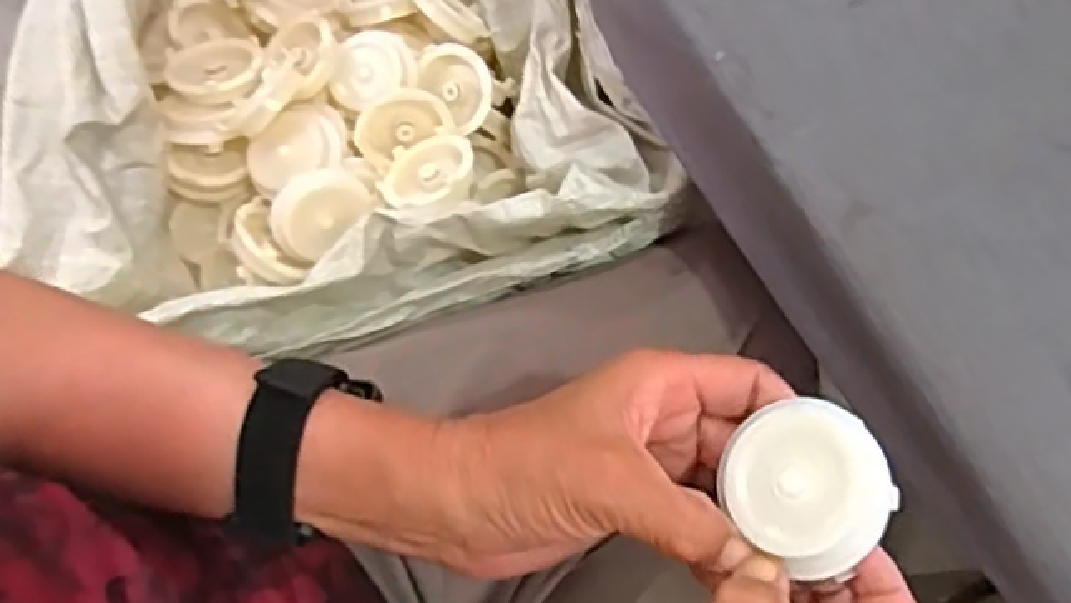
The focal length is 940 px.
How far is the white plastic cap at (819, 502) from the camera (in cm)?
31.9
